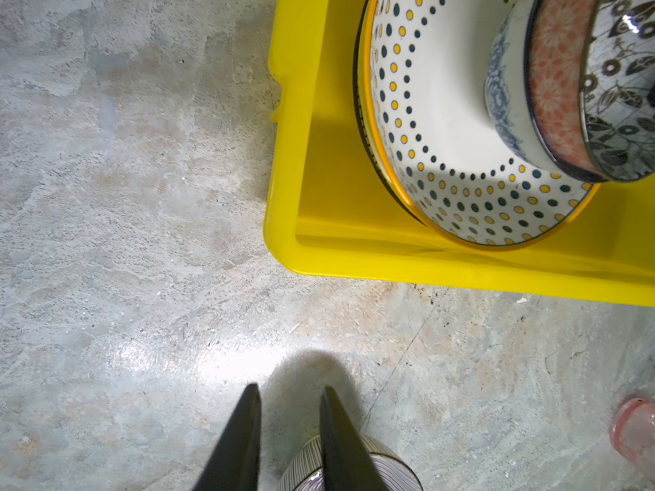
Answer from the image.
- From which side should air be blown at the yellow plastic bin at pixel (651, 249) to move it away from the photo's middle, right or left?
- Left.
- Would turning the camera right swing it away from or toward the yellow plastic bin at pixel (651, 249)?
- Toward.
